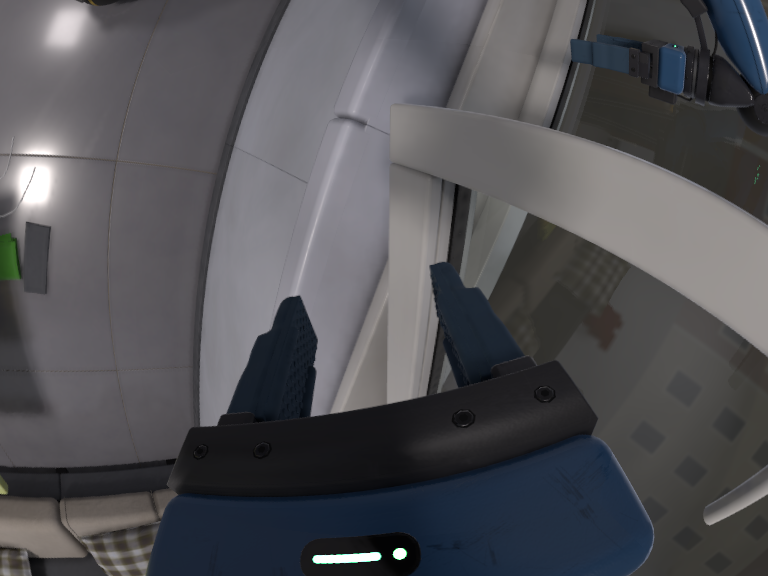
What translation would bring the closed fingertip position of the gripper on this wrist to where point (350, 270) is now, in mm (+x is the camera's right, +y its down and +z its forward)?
(-41, -33, 292)

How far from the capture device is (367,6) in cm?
35.8

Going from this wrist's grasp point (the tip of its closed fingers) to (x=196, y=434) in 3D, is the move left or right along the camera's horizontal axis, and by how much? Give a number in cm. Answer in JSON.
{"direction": "left", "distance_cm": 4.1}

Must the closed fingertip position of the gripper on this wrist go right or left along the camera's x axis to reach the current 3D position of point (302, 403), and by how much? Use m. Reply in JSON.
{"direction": "left", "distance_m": 0.025}

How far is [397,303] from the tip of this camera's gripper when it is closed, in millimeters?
244

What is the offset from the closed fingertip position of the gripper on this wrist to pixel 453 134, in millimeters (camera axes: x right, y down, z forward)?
(62, -130, 75)

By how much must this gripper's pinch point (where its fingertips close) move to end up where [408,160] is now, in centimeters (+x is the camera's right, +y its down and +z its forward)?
(3.0, -12.9, 12.9)

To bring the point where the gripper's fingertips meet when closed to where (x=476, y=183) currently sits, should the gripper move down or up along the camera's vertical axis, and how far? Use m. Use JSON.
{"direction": "up", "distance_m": 0.089}

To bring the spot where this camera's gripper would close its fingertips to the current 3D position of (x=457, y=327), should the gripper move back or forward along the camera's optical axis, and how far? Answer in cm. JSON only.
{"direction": "back", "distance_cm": 5.3}

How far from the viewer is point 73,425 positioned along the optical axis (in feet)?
2.715

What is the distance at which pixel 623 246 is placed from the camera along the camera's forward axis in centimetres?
15.2

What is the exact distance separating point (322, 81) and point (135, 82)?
67.6cm

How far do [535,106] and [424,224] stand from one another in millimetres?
350

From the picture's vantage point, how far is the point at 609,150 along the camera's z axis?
0.454 feet

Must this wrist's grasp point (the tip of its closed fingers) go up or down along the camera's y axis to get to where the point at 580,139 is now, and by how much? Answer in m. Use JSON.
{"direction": "up", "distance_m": 0.098}

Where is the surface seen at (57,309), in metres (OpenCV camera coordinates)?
(-1.127, 0.074, 0.673)

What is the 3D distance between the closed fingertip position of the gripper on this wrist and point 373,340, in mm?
362

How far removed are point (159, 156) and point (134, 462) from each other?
1514 mm

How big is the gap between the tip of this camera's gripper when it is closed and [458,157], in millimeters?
153

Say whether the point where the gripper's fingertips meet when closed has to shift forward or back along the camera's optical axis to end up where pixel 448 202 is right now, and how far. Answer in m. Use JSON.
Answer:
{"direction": "forward", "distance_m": 0.148}
